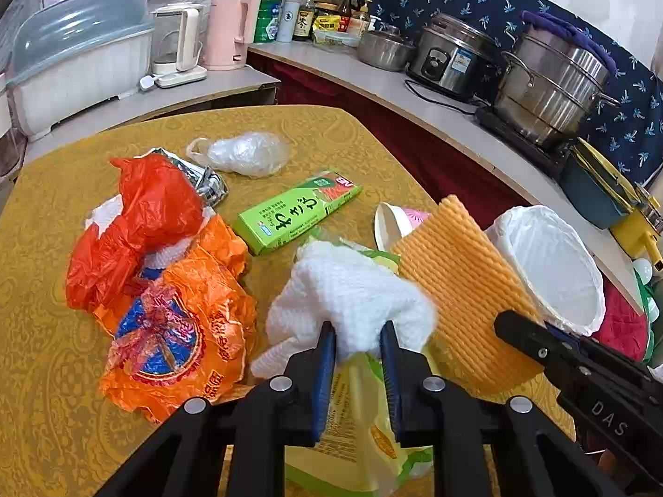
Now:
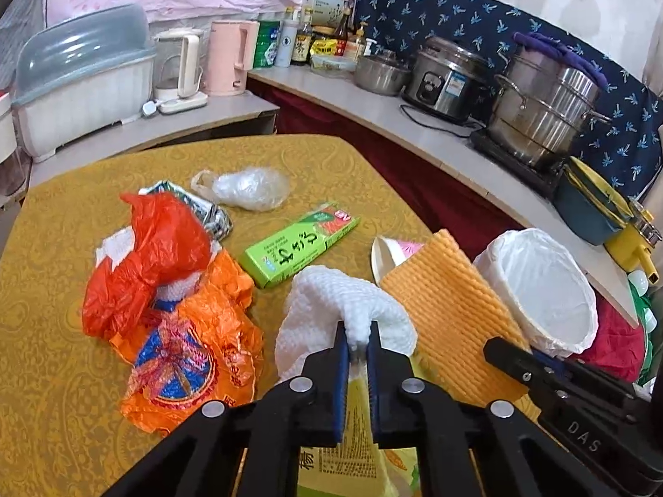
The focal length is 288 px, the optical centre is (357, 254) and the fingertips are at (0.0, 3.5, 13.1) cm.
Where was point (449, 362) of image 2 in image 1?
[457, 337]
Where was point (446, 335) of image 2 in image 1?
[455, 307]
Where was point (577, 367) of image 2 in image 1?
[592, 346]
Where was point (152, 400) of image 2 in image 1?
[133, 376]
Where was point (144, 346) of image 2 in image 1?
[126, 315]
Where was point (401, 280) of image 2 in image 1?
[409, 248]
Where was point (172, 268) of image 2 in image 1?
[159, 231]
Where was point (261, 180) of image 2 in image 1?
[259, 144]
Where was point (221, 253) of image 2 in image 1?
[214, 219]
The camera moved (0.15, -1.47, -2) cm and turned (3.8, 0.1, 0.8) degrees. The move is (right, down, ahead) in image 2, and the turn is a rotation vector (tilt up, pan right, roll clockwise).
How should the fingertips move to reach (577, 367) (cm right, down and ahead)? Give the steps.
In image 1: (592, 346)
Lens distortion: too large to triangulate
Depth ~ 13.9 cm
Right of the camera ~ 14.7 cm
Down from the camera ~ 7.6 cm
Offset = (right, down, depth) - fingertips = (14.7, 7.6, 13.9) - (0.0, 3.5, 13.1) = (14.7, 4.1, 0.8) cm
Would closing now pinch that exact spot? no
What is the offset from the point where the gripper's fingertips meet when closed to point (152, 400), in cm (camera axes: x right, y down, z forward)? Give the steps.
In image 1: (133, 376)
Lens distortion: too large to triangulate
Depth ~ 14.6 cm
Right of the camera ~ -14.7 cm
Down from the camera ~ 10.5 cm
Offset = (right, down, depth) - fingertips = (-14.7, 10.5, 14.6) - (0.0, 3.5, 13.1) = (-14.7, 7.0, 1.5) cm
Would closing now pinch that exact spot? no
